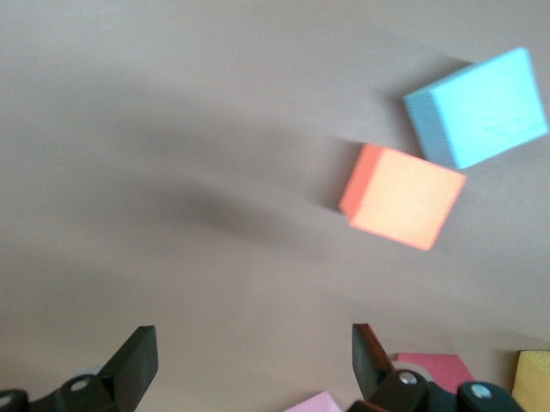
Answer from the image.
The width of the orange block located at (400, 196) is 8 cm.
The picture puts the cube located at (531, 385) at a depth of 31 cm.
